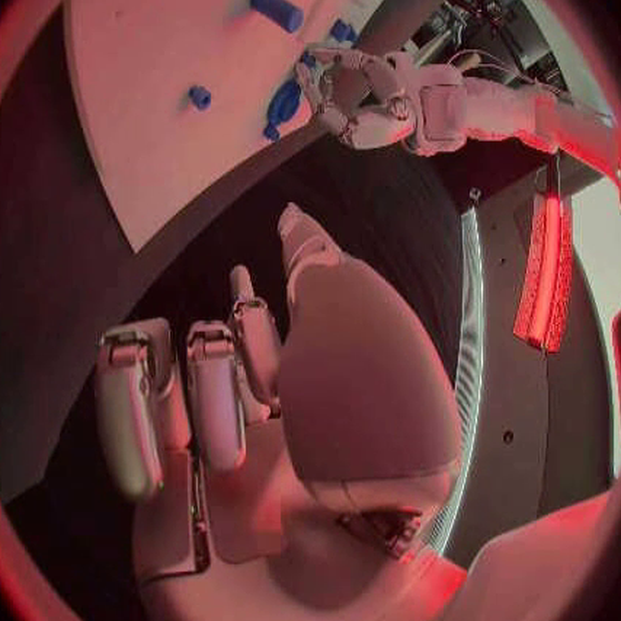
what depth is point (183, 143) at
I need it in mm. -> I'd say 132 mm.
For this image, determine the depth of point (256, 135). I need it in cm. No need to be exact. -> It's about 23 cm away.
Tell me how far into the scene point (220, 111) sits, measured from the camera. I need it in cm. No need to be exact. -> I'd estimate 14 cm.
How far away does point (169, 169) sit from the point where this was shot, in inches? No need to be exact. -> Somewhere near 5 in.
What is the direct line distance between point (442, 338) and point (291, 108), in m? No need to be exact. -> 1.89 m
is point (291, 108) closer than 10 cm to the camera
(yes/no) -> no
